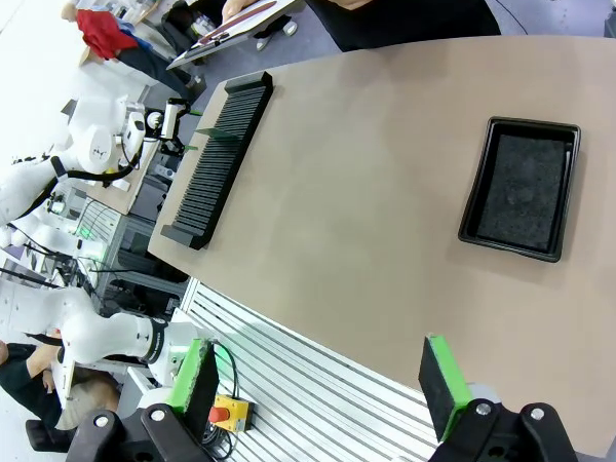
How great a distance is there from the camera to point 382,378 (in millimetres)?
640

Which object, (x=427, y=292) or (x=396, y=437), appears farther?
(x=396, y=437)

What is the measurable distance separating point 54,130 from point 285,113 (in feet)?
14.093

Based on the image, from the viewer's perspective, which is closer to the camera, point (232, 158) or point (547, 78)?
point (547, 78)

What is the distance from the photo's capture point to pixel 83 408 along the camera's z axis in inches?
65.16

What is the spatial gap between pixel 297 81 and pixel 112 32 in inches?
116.71

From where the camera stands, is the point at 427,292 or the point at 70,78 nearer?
the point at 427,292

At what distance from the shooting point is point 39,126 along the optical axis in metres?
3.530

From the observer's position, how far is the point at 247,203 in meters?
0.817

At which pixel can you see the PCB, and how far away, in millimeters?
(219, 135), 954 millimeters

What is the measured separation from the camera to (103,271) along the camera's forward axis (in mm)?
1718

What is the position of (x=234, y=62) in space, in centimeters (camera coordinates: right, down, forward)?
(-72.4, -167.4, 335.4)

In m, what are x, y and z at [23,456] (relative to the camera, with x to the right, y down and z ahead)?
(-2.405, 1.878, 1.984)

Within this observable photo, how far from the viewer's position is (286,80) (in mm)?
888

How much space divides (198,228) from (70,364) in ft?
4.810

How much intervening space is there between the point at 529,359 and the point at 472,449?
38.1 cm

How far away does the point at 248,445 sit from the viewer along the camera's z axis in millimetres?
772

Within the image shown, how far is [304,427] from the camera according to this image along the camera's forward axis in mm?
701
